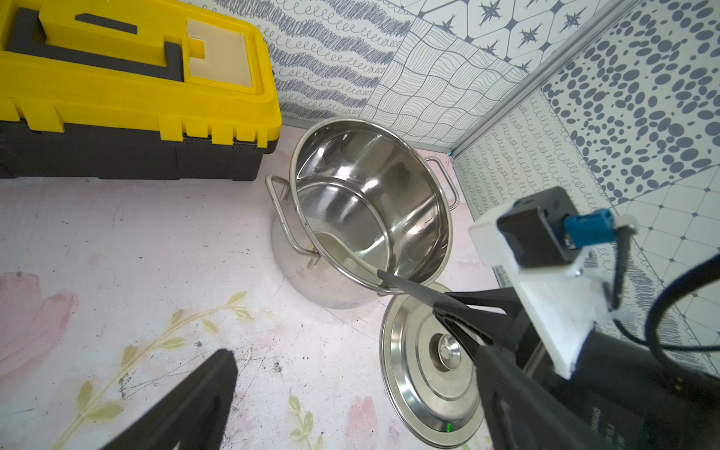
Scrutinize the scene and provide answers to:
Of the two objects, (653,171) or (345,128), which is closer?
(345,128)

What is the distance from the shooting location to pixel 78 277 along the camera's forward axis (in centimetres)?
30.9

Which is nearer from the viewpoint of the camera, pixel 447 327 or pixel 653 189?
pixel 447 327

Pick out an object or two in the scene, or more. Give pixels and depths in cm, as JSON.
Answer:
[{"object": "pot", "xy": [370, 203], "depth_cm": 55.7}]

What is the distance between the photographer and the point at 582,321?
14.2 centimetres

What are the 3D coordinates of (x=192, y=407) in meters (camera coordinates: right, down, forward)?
(-0.047, 0.051, 0.072)

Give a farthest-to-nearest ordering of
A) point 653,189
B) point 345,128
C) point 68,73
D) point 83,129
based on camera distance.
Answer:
point 653,189 → point 345,128 → point 83,129 → point 68,73

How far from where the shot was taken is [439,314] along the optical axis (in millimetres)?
234

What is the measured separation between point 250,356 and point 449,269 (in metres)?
0.45

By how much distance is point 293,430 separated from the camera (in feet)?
1.13

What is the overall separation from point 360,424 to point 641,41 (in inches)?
33.00

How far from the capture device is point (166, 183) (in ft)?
1.30

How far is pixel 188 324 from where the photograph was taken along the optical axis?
1.111 ft

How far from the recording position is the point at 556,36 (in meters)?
0.56

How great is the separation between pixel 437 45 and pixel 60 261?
0.68m

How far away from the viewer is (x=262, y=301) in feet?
1.28

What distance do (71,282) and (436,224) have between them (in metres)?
0.51

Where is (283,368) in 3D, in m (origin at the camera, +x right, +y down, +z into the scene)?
(-0.104, 0.204, 0.368)
